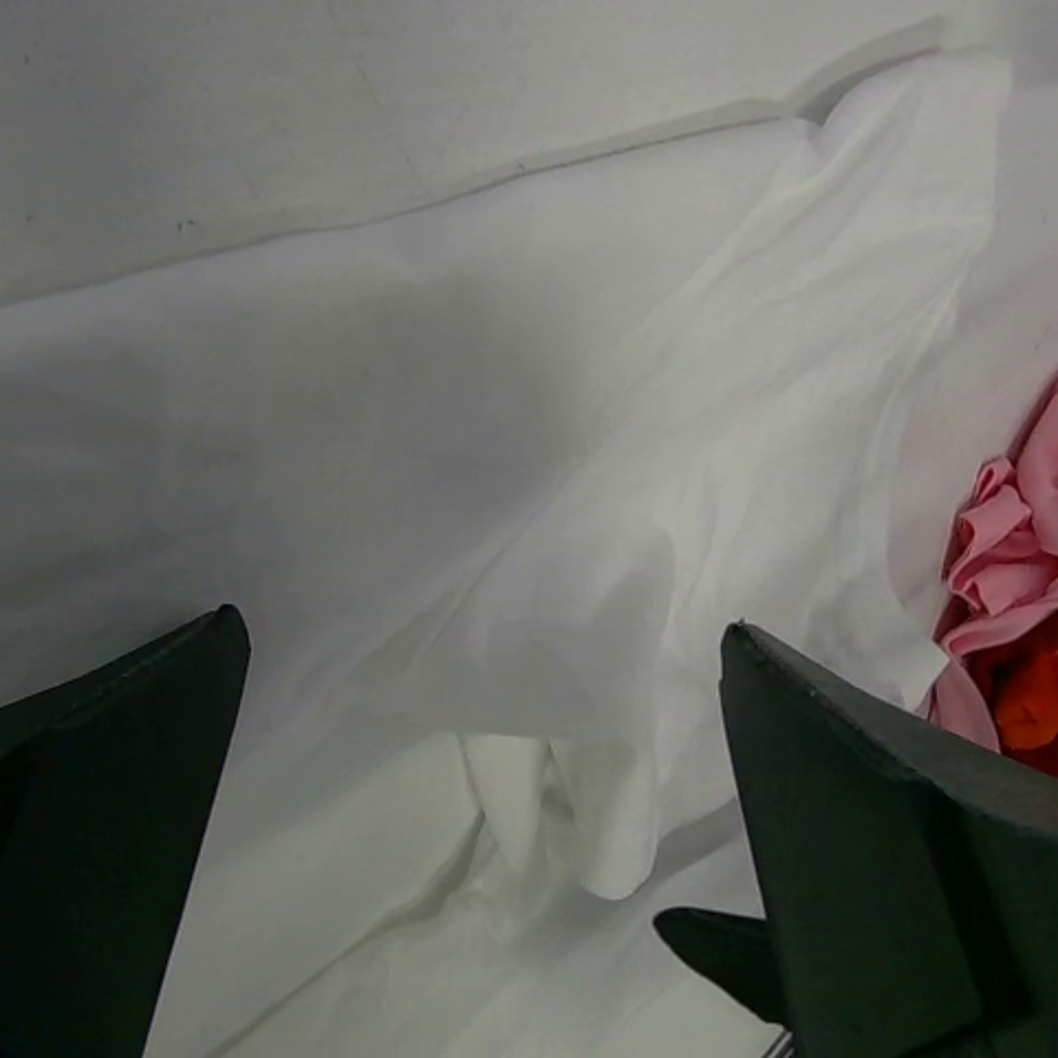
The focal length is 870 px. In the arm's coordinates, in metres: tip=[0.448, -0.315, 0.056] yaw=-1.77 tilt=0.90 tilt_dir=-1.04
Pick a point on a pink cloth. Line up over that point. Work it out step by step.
Pink cloth: at (1034, 549)
Going straight down, the gripper lands at: (363, 577)
Error right in the image ≈ 0.351 m
Error up in the image ≈ -0.071 m (measured parallel to the ground, though from here the point appears above the landing spot)
Image right, in the arm's axes = (cos(yaw), sin(yaw)) = (cos(-1.77), sin(-1.77)) = (-0.198, -0.980)
Image up, in the arm's axes = (-sin(yaw), cos(yaw)) = (0.980, -0.198)
Move = error right × image right + error up × image up = 0.351 × (-0.198, -0.980) + (-0.071) × (0.980, -0.198) = (-0.139, -0.330) m
Target = tip + move = (0.448, -0.315) + (-0.139, -0.330) = (0.309, -0.645) m
Distance to move = √((-0.139)² + (-0.330)²) = 0.358 m
Lined up before the move (within 0.02 m)? 0.358 ≥ 0.02, so no
